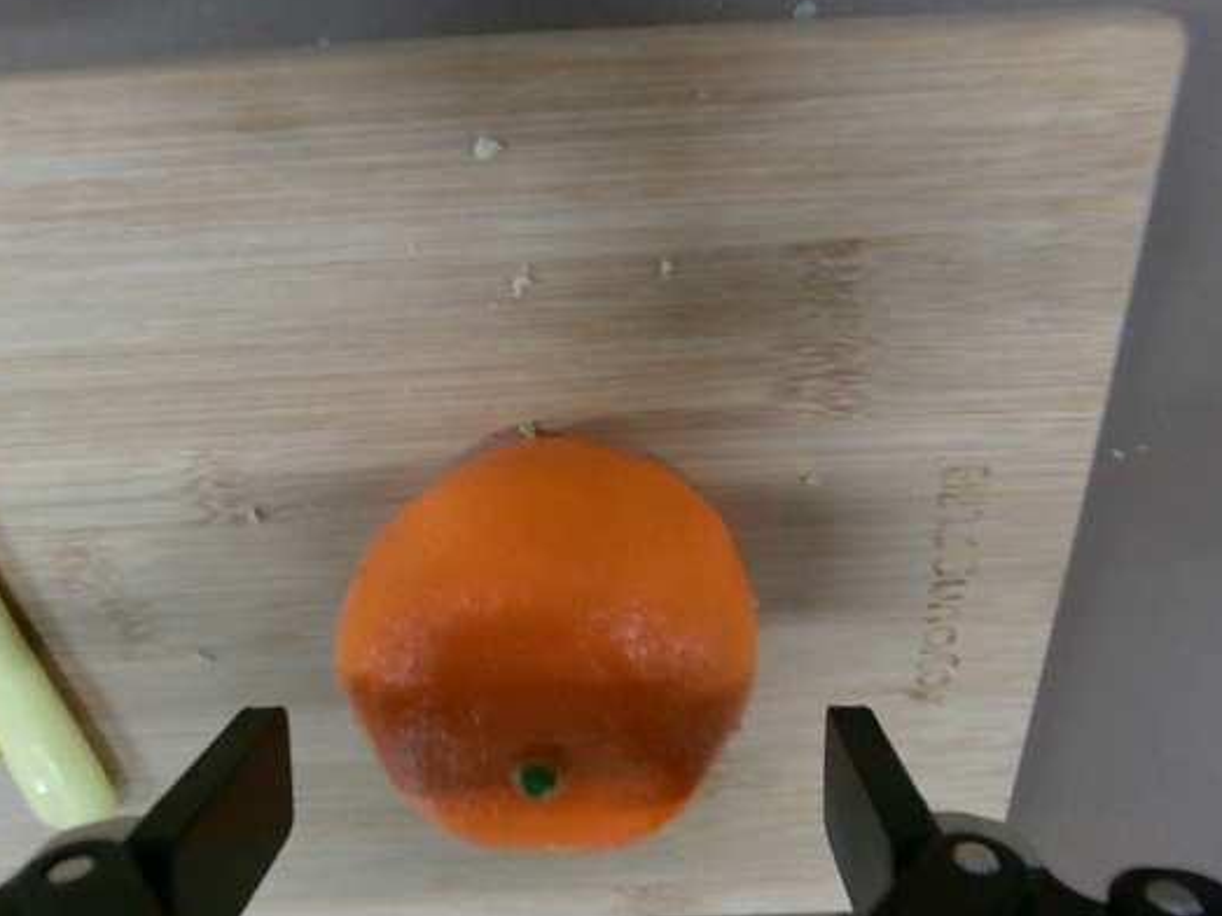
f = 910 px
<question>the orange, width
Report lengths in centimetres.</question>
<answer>Roughly 7.2 centimeters.</answer>
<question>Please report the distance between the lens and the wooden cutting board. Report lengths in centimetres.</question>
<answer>I'd estimate 15.9 centimeters.</answer>
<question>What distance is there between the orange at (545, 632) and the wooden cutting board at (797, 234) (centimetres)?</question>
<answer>Somewhere around 8.0 centimeters.</answer>
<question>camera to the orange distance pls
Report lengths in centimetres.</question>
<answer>13.9 centimeters, roughly.</answer>
